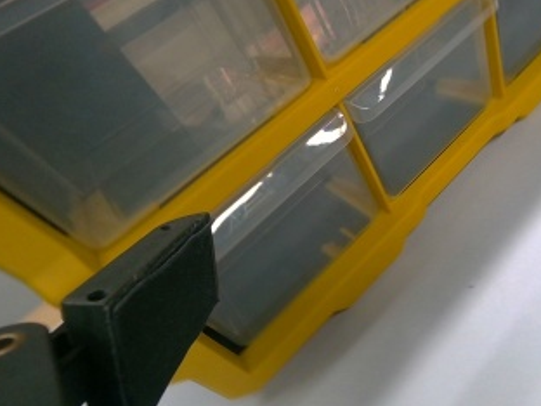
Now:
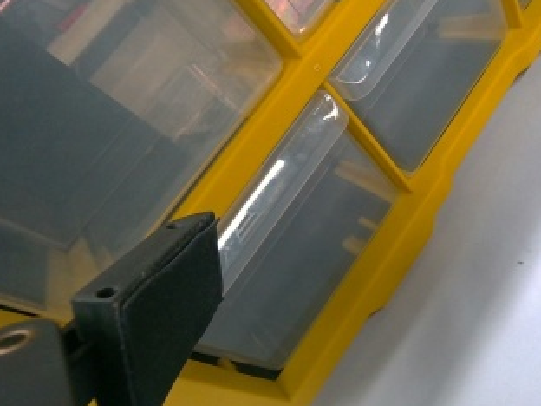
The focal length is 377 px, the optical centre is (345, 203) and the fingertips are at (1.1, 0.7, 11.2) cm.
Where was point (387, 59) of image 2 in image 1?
[392, 97]
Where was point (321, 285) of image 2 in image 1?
[296, 278]
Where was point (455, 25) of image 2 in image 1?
[449, 85]
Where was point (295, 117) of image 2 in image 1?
[309, 126]
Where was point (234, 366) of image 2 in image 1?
[207, 331]
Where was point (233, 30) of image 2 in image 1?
[269, 44]
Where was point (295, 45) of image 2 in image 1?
[324, 69]
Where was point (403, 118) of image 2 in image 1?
[395, 149]
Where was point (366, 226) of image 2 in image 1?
[345, 235]
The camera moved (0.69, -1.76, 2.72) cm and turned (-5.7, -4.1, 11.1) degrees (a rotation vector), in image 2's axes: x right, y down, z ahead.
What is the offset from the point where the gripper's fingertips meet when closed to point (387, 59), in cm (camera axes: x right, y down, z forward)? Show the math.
Same point in image 1: (392, 97)
Lens distortion: small
Corrected for the turn = (392, 97) rotated by (5.7, 4.1, -11.1) degrees = (396, 44)
Shift in y = 44 - 59 = -15 px
Pixels from centre = 44 - 203 = -159 px
Depth = (focal length × move down - pixels from centre × move ahead) / shift = (377 × (-1.76) - (-159) × 2.72) / (-15) = (-663.52 - (-432.48)) / (-15) = -231.04 / (-15) = 15.4 cm
Right of the camera = (x - centre x) × depth / focal length = (387 - 345) × 15.4 / 377 = 1.7 cm
Down from the camera = (y - centre y) × depth / focal length = (59 - 203) × 15.4 / 377 = -5.9 cm
Offset = (right, down, depth) - fingertips = (1.7, -5.9, 15.4) - (1.1, 0.7, 11.2) = (0.6, -6.6, 4.2) cm
Between the fingers? no
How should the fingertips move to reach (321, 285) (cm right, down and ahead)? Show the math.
Same point in image 1: (296, 278)
Lens distortion: small
Corrected for the turn = (296, 278) rotated by (5.7, 4.1, -11.1) degrees = (335, 245)
Shift in y = 245 - 285 = -40 px
Pixels from centre = 245 - 203 = 42 px
Depth = (focal length × move down - pixels from centre × move ahead) / shift = (377 × (-1.76) - 42 × 2.72) / (-40) = (-663.52 - 114.24) / (-40) = -777.76 / (-40) = 19.4 cm
Right of the camera = (x - centre x) × depth / focal length = (321 - 345) × 19.4 / 377 = -1.2 cm
Down from the camera = (y - centre y) × depth / focal length = (285 - 203) × 19.4 / 377 = 4.2 cm
Offset = (right, down, depth) - fingertips = (-1.2, 4.2, 19.4) - (1.1, 0.7, 11.2) = (-2.3, 3.5, 8.2) cm
Between the fingers? no
